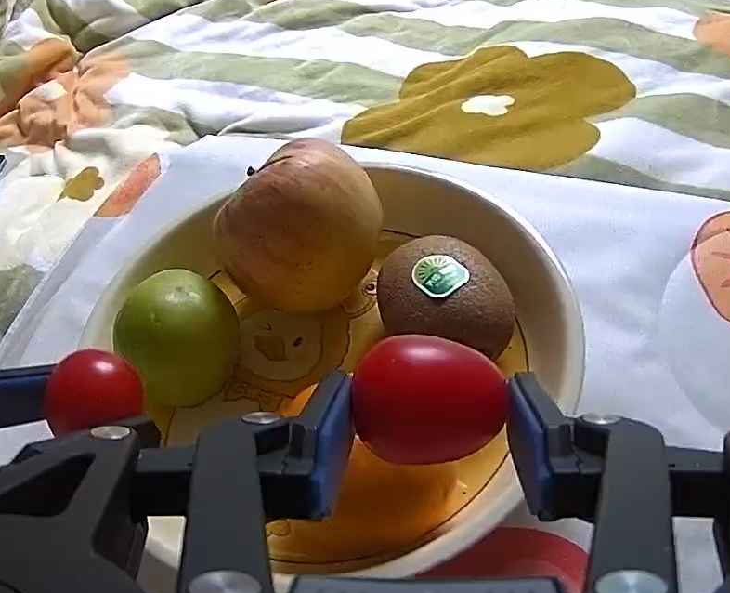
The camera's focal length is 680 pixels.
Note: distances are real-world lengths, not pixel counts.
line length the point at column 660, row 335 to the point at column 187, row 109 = 65.5 cm.
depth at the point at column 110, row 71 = 87.9 cm.
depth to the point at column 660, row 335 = 27.2 cm.
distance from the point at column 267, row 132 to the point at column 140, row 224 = 39.1 cm.
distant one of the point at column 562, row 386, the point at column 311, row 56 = The point at column 311, row 56.
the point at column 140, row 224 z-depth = 36.5 cm.
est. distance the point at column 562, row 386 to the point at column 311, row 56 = 68.6 cm.
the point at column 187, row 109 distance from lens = 78.2 cm.
